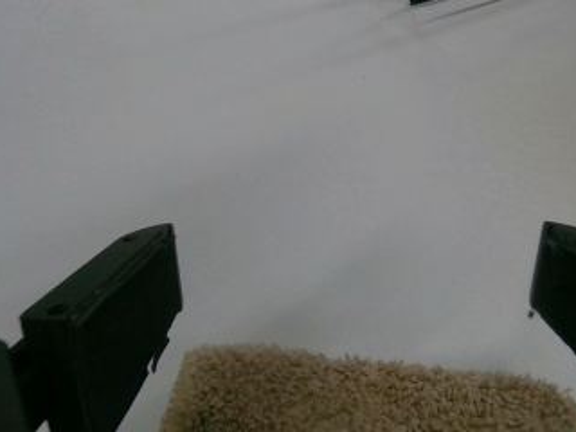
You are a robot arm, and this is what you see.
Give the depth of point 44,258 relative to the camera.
~162 millimeters
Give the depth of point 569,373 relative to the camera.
~142 millimeters
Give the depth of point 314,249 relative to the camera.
~170 millimeters
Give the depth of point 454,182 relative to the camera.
~197 millimeters
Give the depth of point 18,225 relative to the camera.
~170 millimeters
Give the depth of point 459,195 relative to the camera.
~192 millimeters
